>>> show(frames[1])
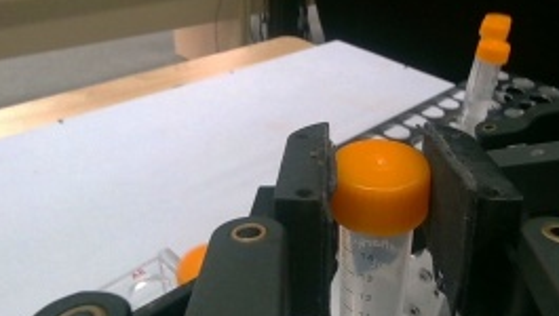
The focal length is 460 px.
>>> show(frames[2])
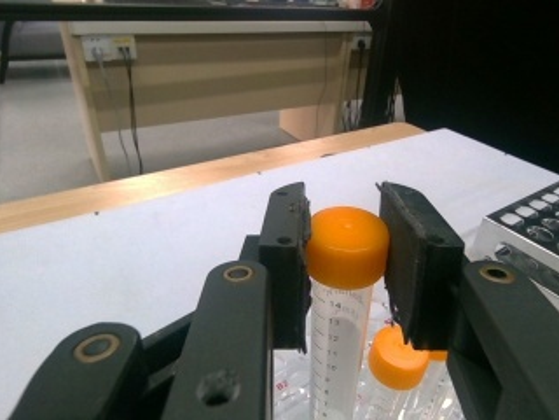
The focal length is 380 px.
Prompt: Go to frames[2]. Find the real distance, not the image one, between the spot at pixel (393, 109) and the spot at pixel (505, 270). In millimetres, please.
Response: 1722

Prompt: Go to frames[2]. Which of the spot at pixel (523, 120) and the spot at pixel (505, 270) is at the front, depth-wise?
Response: spot at pixel (505, 270)

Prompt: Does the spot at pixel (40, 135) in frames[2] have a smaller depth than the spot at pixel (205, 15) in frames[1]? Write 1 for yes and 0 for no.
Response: 0

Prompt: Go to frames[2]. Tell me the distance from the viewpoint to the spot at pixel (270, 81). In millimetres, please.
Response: 1738

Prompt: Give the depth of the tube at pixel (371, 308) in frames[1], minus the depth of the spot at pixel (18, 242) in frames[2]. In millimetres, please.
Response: -267

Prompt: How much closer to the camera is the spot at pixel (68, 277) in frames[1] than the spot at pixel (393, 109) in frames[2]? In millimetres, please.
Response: 1369

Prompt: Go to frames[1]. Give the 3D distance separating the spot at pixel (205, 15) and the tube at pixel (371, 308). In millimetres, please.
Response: 1847

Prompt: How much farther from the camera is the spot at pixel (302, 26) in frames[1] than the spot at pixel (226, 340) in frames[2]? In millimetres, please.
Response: 1613

